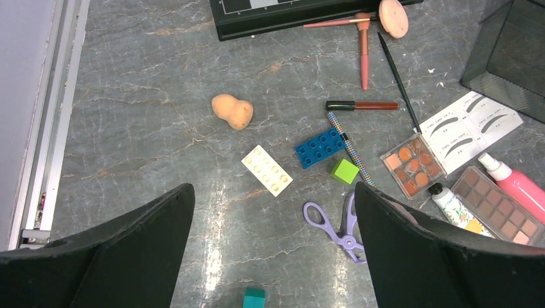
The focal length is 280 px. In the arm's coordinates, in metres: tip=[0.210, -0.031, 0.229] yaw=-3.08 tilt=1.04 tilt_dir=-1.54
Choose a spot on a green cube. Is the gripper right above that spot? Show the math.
Green cube: pixel (345, 170)
Where the gripper would land: (265, 195)
Offset right in the picture ≈ 0.101 m
Offset up in the picture ≈ 0.031 m
Picture right, in the arm's axes = (cos(yaw), sin(yaw)) = (cos(-3.08), sin(-3.08)) = (-0.998, -0.062)
Picture up, in the arm's axes = (-sin(yaw), cos(yaw)) = (0.062, -0.998)
Move = offset right · picture right + offset up · picture up = 0.101 · (-0.998, -0.062) + 0.031 · (0.062, -0.998) = (-0.099, -0.037) m
Target = tip + move = (0.210, -0.031) + (-0.099, -0.037) = (0.111, -0.068) m
Distance to move = √((-0.099)² + (-0.037)²) = 0.106 m
Lined up (within 0.02 m)? 0.106 ≥ 0.02, so no
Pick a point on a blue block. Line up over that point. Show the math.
Blue block: pixel (317, 150)
Where the gripper would land: (265, 195)
Offset right in the picture ≈ 0.069 m
Offset up in the picture ≈ 0.059 m
Picture right, in the arm's axes = (cos(yaw), sin(yaw)) = (cos(-3.08), sin(-3.08)) = (-0.998, -0.062)
Picture up, in the arm's axes = (-sin(yaw), cos(yaw)) = (0.062, -0.998)
Move = offset right · picture right + offset up · picture up = 0.069 · (-0.998, -0.062) + 0.059 · (0.062, -0.998) = (-0.065, -0.063) m
Target = tip + move = (0.210, -0.031) + (-0.065, -0.063) = (0.145, -0.094) m
Distance to move = √((-0.065)² + (-0.063)²) = 0.091 m
Already lined up (within 0.02 m)? 0.091 ≥ 0.02, so no
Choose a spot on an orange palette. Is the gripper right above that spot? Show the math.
Orange palette: pixel (413, 166)
Where the gripper would land: (265, 195)
Offset right in the picture ≈ 0.204 m
Offset up in the picture ≈ 0.038 m
Picture right, in the arm's axes = (cos(yaw), sin(yaw)) = (cos(-3.08), sin(-3.08)) = (-0.998, -0.062)
Picture up, in the arm's axes = (-sin(yaw), cos(yaw)) = (0.062, -0.998)
Move = offset right · picture right + offset up · picture up = 0.204 · (-0.998, -0.062) + 0.038 · (0.062, -0.998) = (-0.201, -0.051) m
Target = tip + move = (0.210, -0.031) + (-0.201, -0.051) = (0.009, -0.082) m
Distance to move = √((-0.201)² + (-0.051)²) = 0.207 m
Lined up (within 0.02 m)? 0.207 ≥ 0.02, so no
